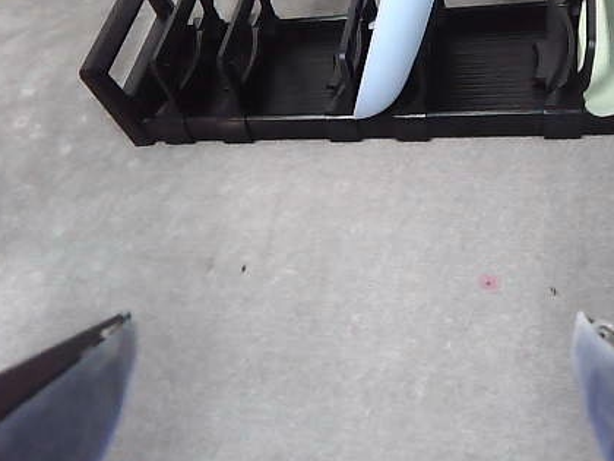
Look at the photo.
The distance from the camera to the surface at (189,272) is 44.6 cm.
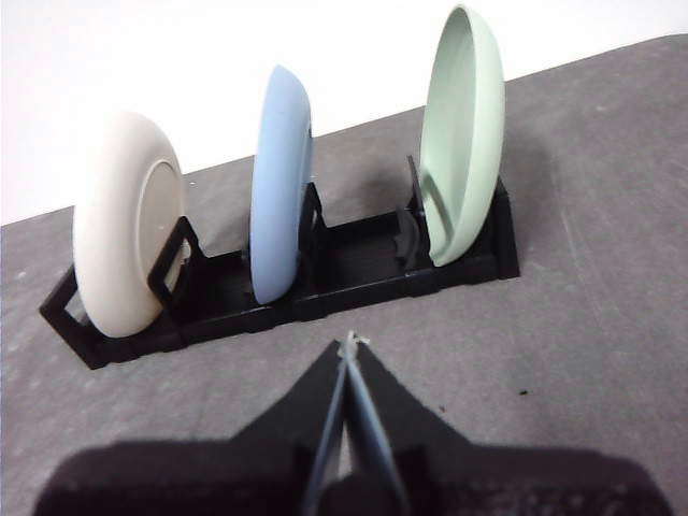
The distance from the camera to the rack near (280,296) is 39.4 cm.
